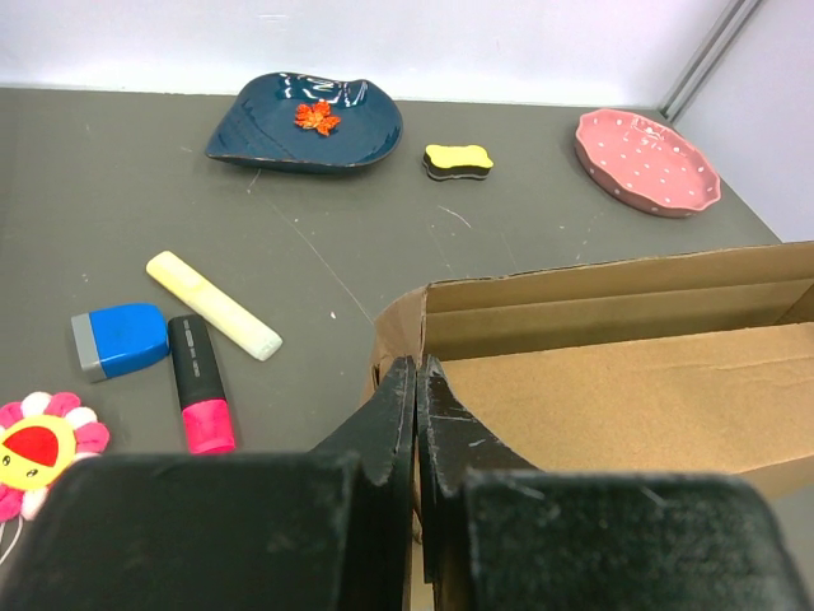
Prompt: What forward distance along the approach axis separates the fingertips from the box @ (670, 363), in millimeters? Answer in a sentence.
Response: The forward distance from the fingertips along the tool axis to the box @ (670, 363) is 32 millimeters.

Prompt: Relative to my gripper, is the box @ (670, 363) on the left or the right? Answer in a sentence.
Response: To bring the tool in line with the box @ (670, 363), nudge it right.

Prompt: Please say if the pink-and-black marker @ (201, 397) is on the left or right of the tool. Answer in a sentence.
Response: In the photo, the pink-and-black marker @ (201, 397) is found to the left of the gripper.

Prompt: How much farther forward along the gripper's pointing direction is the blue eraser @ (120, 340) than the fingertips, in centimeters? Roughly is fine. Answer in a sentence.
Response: To be level with the blue eraser @ (120, 340), the gripper must still advance 11 centimeters.

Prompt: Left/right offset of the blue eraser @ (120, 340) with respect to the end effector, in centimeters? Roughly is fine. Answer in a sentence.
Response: In the left-right direction, the blue eraser @ (120, 340) is displaced from the claw by 19 centimeters left.

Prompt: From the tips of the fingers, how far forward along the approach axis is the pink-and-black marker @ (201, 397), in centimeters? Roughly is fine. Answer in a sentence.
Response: Ignoring sideways offset, the pink-and-black marker @ (201, 397) is ahead of the fingertips along the approach axis by 8 centimeters.

